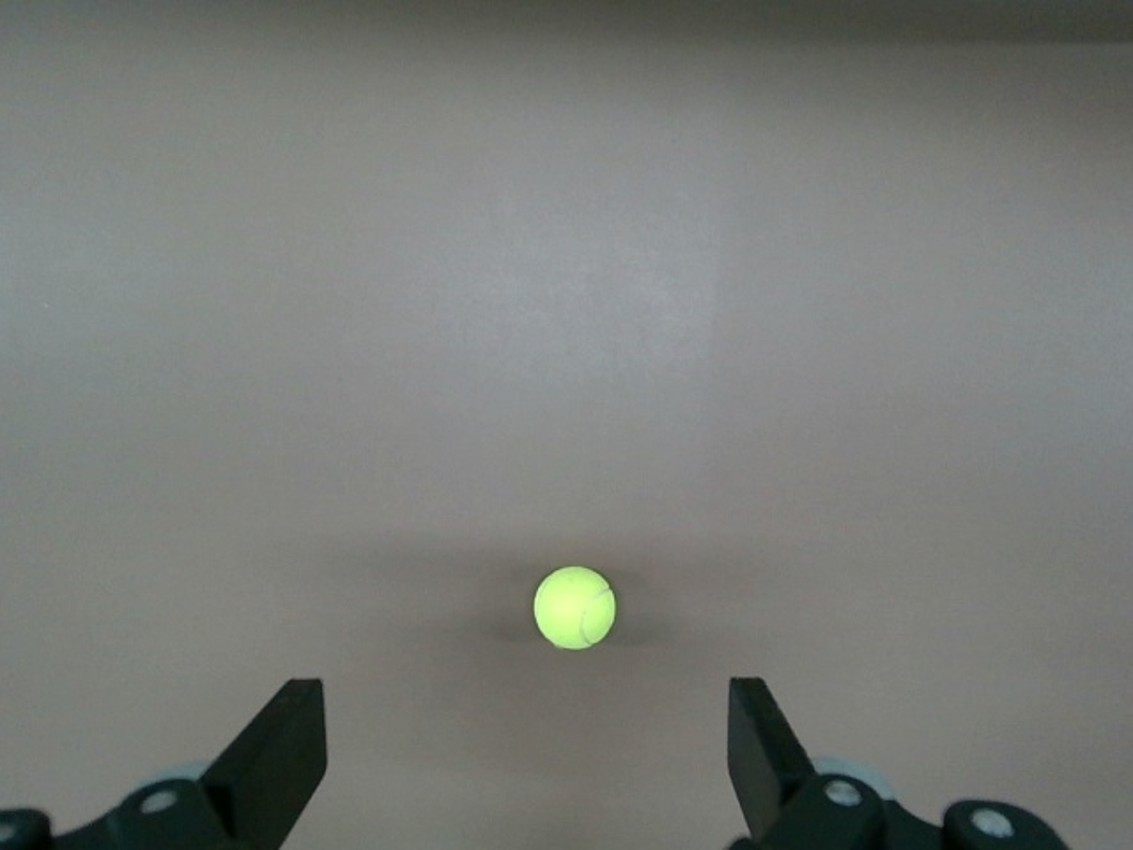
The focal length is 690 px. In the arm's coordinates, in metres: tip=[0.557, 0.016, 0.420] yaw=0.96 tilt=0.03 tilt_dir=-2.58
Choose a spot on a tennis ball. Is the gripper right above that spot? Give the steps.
Tennis ball: pixel (576, 606)
Where the gripper would land: (574, 467)
Error right in the picture ~ 0.002 m
Error up in the picture ~ -0.099 m
Picture right, in the arm's axes = (cos(yaw), sin(yaw)) = (cos(0.96), sin(0.96)) = (0.574, 0.819)
Picture up, in the arm's axes = (-sin(yaw), cos(yaw)) = (-0.819, 0.574)
Move = error right * picture right + error up * picture up = 0.002 * (0.574, 0.819) + (-0.099) * (-0.819, 0.574) = (0.082, -0.055) m
New position = tip + move = (0.557, 0.016) + (0.082, -0.055) = (0.639, -0.039) m
Length of the move = sqrt(0.082**2 + (-0.055)**2) = 0.099 m
Lined up (within 0.02 m)? 0.099 >= 0.02, so no
